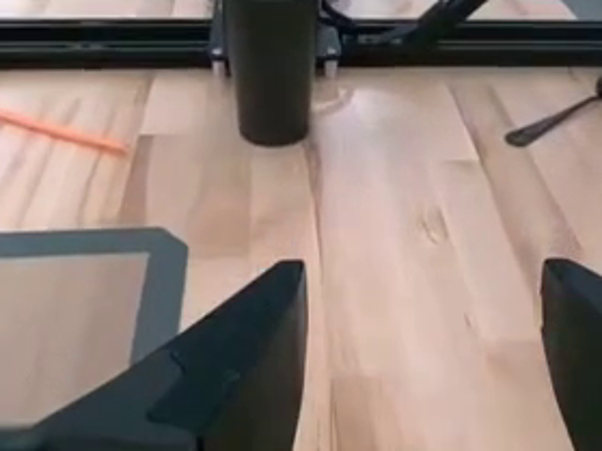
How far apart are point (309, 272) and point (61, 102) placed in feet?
0.986

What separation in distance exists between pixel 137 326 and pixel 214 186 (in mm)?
142

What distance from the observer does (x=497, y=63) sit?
2.277 ft

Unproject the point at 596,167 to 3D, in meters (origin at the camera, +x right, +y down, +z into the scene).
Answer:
(0.247, -0.048, 0.561)

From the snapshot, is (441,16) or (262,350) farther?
(441,16)

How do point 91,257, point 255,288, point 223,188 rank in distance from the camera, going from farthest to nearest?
1. point 223,188
2. point 91,257
3. point 255,288

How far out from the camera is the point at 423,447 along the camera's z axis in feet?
1.196

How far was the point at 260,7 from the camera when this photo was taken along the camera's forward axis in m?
0.503

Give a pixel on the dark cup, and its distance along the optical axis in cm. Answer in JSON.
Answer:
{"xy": [270, 52], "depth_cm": 52.7}

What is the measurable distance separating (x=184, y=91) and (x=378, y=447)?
1.288ft

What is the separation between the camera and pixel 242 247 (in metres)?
0.483

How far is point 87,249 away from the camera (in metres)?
0.481

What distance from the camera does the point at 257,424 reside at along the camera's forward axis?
0.256ft

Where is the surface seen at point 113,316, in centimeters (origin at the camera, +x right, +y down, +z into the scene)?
(-11.1, 5.3, 43.5)

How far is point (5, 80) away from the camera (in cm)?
65.0

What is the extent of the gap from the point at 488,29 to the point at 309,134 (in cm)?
26.9

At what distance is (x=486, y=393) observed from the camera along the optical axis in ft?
1.280

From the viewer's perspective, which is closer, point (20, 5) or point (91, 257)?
point (91, 257)
